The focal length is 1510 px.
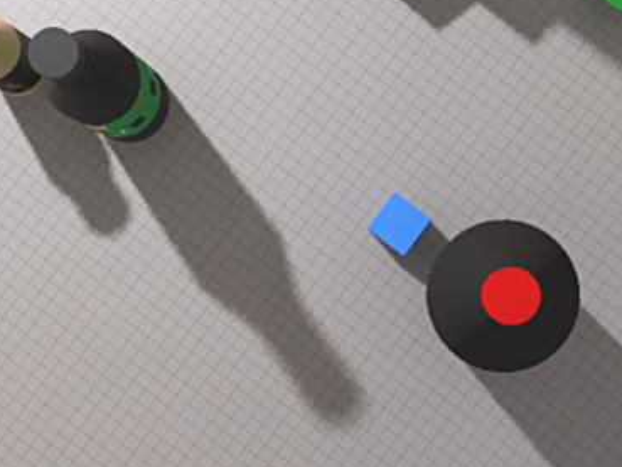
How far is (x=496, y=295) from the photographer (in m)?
0.786

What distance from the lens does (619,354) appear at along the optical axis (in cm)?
108.7

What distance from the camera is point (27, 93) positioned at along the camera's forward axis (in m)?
1.121

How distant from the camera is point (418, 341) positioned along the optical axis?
109.8cm

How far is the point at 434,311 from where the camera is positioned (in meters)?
0.861
